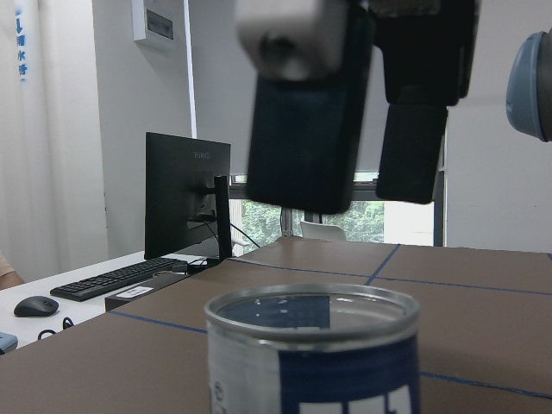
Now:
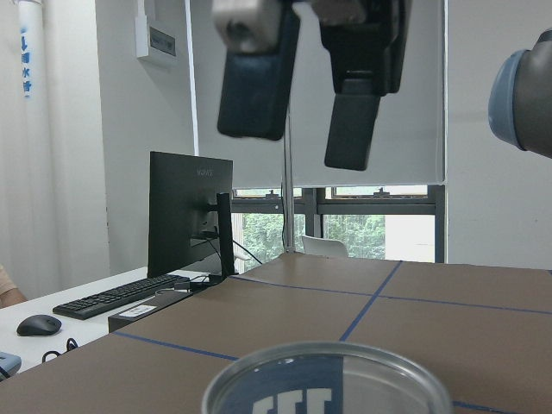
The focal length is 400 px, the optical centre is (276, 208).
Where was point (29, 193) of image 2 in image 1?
[27, 178]
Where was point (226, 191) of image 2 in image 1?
[224, 173]
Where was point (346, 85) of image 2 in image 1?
moved
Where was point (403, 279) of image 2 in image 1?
[401, 261]
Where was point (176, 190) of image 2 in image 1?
[173, 171]
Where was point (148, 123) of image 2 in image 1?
[146, 108]
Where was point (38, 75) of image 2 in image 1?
[33, 58]
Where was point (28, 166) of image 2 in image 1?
[24, 151]
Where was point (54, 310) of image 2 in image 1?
[52, 292]
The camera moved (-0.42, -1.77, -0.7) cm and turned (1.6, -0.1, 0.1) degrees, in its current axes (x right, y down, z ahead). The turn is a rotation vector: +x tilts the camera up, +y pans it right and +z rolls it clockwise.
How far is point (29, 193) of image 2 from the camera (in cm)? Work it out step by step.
In image 1: (27, 178)
Lens distortion: small
Corrected for the turn = (27, 178) rotated by (-1.6, 0.1, -0.1) degrees = (28, 190)
Parallax in y = 190 − 193 = -3 px, too small to triangulate
Depth by eye ≈ 227.1 cm
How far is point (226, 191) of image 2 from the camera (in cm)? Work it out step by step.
In image 1: (224, 173)
Lens distortion: small
Corrected for the turn = (224, 173) rotated by (-1.6, 0.1, -0.1) degrees = (225, 184)
Parallax in y = 184 − 191 = -7 px, too small to triangulate
Depth by eye ≈ 138.7 cm
